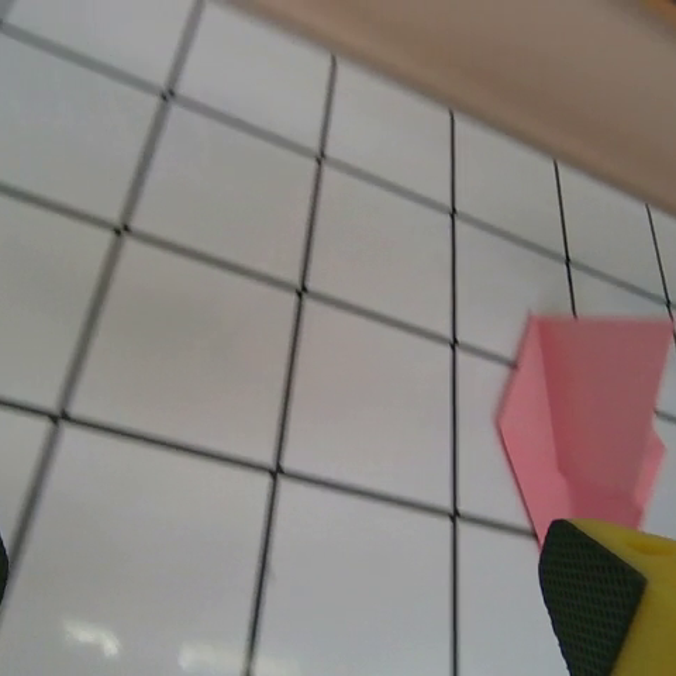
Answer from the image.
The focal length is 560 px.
Is the pink paper plane left or right of the robot hand? Answer: right
Question for the scene: gripper goes 10 cm ahead in its facing direction — is the pink paper plane still beyond it? Yes or no? Answer: yes
